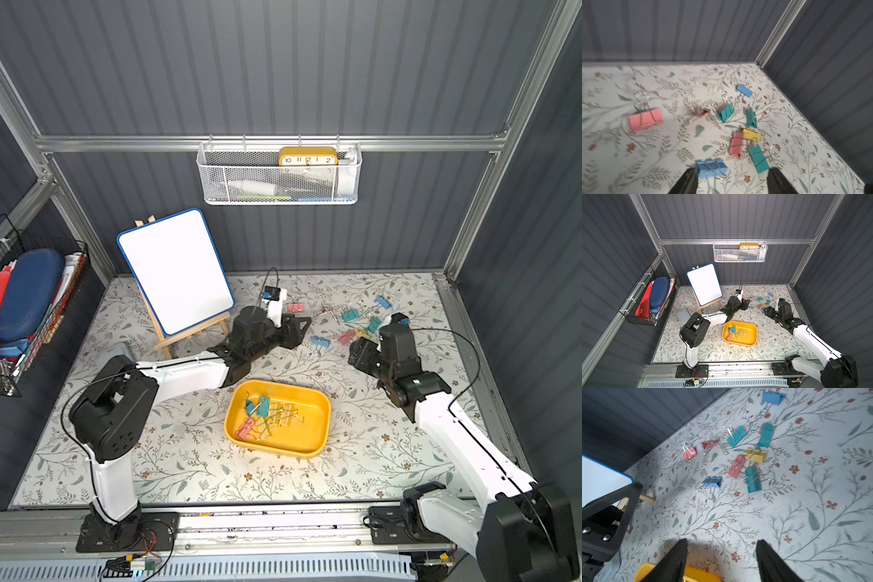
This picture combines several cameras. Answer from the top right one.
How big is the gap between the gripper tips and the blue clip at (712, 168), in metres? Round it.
0.15
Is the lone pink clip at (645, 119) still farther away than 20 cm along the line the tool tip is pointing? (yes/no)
no
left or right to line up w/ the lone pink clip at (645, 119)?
left
